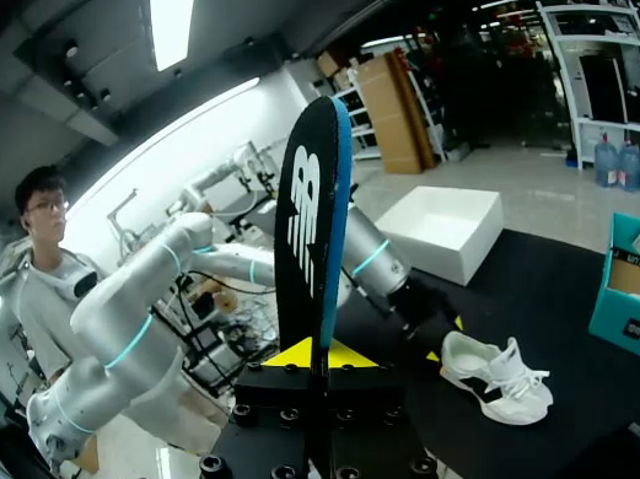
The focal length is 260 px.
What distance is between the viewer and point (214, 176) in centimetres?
146.9

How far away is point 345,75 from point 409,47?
155.2cm

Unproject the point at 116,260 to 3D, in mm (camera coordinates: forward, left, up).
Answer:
(3585, 3633, -358)

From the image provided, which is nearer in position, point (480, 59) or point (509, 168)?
point (509, 168)

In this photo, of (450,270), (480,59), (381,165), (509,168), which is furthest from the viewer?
(381,165)

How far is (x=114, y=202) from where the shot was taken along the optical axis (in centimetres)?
349.8

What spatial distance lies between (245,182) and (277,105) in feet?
9.95

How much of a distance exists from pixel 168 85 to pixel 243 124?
169.8cm

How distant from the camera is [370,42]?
146.08 inches

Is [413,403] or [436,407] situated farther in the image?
[413,403]

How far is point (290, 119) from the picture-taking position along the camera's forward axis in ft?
15.30

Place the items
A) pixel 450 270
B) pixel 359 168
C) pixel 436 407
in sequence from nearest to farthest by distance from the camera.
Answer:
pixel 436 407 → pixel 450 270 → pixel 359 168

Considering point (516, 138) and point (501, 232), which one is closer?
point (501, 232)

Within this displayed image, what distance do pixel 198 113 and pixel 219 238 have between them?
2334 mm

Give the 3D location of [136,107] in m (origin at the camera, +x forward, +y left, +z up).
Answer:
(3.354, 3.261, 2.385)

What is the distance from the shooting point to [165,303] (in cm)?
185.3

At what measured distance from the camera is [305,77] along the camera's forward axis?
176.97 inches

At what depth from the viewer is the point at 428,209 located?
834 millimetres

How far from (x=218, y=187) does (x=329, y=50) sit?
3.24 m

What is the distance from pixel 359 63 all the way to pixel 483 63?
2.08 meters

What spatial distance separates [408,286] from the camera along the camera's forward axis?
1.589 feet

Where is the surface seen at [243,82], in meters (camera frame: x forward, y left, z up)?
(4.089, 1.418, 2.936)

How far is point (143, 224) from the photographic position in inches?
149.60
